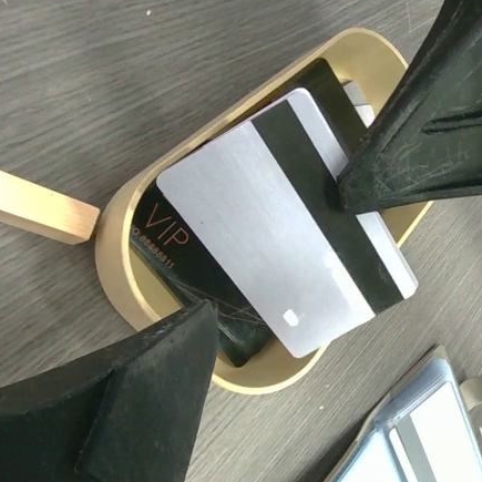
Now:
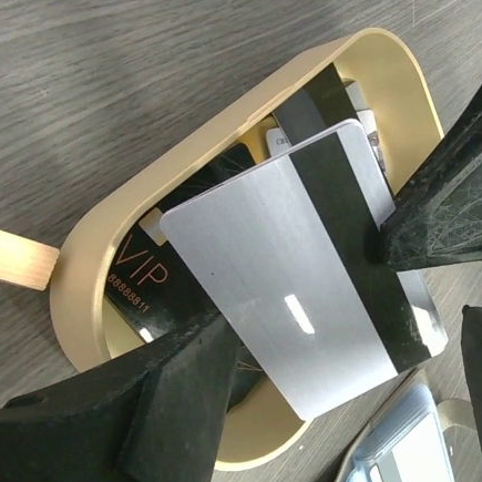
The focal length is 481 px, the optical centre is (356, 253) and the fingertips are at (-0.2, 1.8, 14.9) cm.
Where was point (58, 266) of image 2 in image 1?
[99, 224]
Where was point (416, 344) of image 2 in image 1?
[386, 286]
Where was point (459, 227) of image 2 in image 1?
[402, 173]
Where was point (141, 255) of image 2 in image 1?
[166, 220]
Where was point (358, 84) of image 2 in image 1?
[355, 83]
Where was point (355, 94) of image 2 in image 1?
[352, 92]
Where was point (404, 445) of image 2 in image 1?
[424, 412]
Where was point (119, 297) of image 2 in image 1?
[149, 254]
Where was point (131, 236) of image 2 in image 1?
[156, 204]
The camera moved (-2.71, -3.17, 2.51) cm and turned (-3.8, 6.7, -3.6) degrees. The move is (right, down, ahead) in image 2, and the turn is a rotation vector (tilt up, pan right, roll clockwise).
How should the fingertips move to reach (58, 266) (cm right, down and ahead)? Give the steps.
In image 1: (99, 224)
Lens distortion: small
Corrected for the turn = (99, 224) rotated by (3.8, -6.7, 3.6) degrees = (23, 169)
Disparity in y = 169 - 266 = -97 px
Pixels from centre = 169 - 253 = -84 px
Depth = (focal length · move down - pixels from centre · move ahead) / disparity = (481 · (-3.17) - (-84) · 2.51) / (-97) = (-1524.77 - (-210.84)) / (-97) = -1313.93 / (-97) = 13.5 cm
Right of the camera = (x - centre x) · depth / focal length = (58 - 356) · 13.5 / 481 = -8.4 cm
Down from the camera = (y - centre y) · depth / focal length = (266 - 253) · 13.5 / 481 = 0.4 cm
Offset = (right, down, depth) - fingertips = (-8.4, 0.4, 13.5) - (-0.2, 1.8, 14.9) = (-8.2, -1.4, -1.4) cm
Between the fingers? no
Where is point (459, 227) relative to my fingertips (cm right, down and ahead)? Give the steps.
In image 1: (402, 173)
Lens distortion: small
Corrected for the turn = (402, 173) rotated by (3.8, -6.7, 3.6) degrees = (352, 142)
Disparity in x = 352 - 459 = -107 px
Pixels from centre = 352 - 356 = -4 px
Depth = (focal length · move right - pixels from centre · move ahead) / disparity = (481 · (-2.71) - (-4) · 2.51) / (-107) = (-1303.51 - (-10.04)) / (-107) = -1293.47 / (-107) = 12.1 cm
Right of the camera = (x - centre x) · depth / focal length = (459 - 356) · 12.1 / 481 = 2.6 cm
Down from the camera = (y - centre y) · depth / focal length = (227 - 253) · 12.1 / 481 = -0.7 cm
Offset = (right, down, depth) - fingertips = (2.6, -0.7, 12.1) - (-0.2, 1.8, 14.9) = (2.8, -2.5, -2.8) cm
Between the fingers? no
